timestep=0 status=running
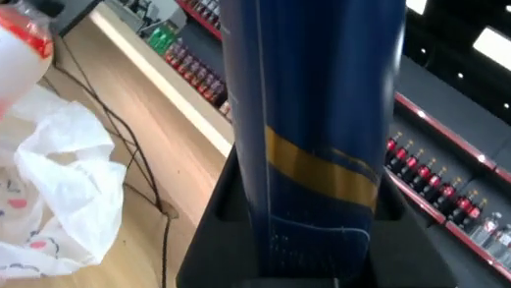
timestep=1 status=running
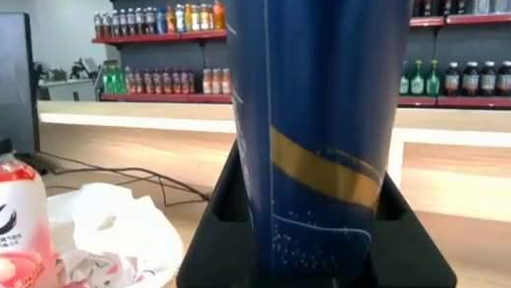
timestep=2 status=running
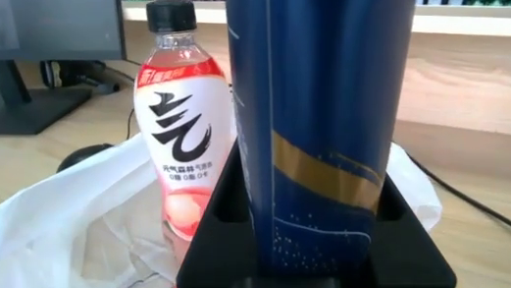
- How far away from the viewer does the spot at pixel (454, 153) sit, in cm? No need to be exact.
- 39 cm.
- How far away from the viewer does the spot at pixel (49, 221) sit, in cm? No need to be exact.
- 23 cm.
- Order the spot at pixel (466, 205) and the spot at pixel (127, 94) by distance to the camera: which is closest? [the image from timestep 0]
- The spot at pixel (127, 94).
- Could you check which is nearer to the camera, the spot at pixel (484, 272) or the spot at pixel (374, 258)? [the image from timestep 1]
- The spot at pixel (374, 258).
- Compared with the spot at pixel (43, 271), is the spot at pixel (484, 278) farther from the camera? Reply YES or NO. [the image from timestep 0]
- YES.
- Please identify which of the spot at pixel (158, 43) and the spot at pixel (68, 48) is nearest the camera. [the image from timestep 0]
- The spot at pixel (68, 48).
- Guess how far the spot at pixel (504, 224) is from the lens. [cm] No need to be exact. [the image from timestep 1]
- 46 cm.
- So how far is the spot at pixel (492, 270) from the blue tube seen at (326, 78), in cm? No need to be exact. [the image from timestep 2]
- 28 cm.
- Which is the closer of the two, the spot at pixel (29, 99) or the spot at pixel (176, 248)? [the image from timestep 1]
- The spot at pixel (176, 248).
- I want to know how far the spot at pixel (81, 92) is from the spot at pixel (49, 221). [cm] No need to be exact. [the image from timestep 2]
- 45 cm.
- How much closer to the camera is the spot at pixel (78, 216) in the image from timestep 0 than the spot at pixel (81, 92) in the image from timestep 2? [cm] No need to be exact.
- 34 cm.
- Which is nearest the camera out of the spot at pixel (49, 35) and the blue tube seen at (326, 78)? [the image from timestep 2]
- The blue tube seen at (326, 78).
